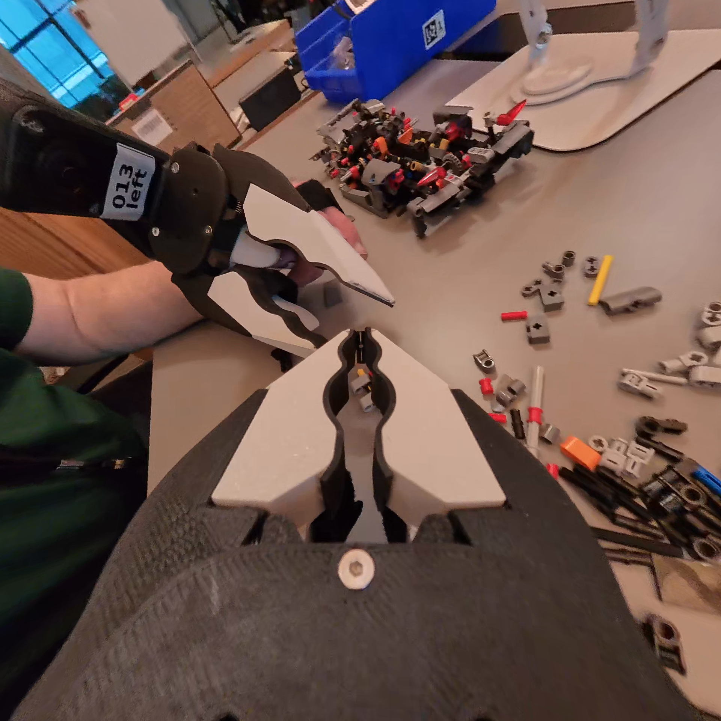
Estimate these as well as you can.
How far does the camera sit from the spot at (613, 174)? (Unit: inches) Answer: 9.1 in
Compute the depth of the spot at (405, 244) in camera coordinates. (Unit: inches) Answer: 11.3 in
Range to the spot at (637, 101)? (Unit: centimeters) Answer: 25.3 cm
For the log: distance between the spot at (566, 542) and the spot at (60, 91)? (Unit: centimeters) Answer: 665.7 cm
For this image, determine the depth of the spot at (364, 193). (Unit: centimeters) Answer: 33.3 cm
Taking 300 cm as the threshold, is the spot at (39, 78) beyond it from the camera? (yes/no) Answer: yes
